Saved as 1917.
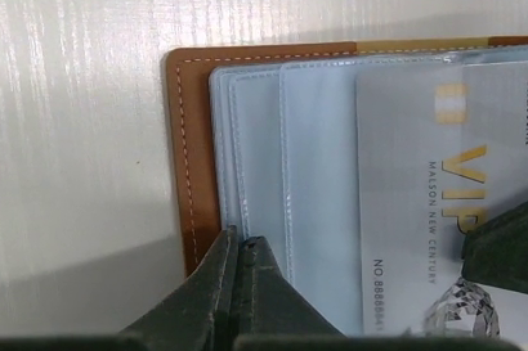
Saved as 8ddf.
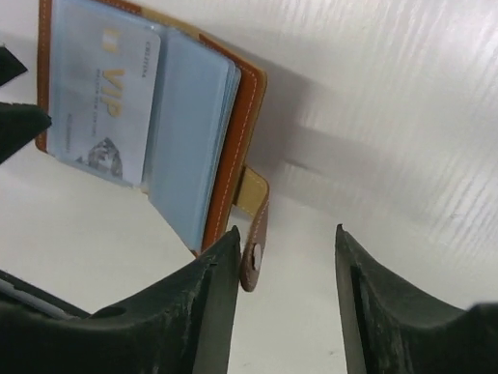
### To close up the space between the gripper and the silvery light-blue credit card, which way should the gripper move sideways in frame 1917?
right

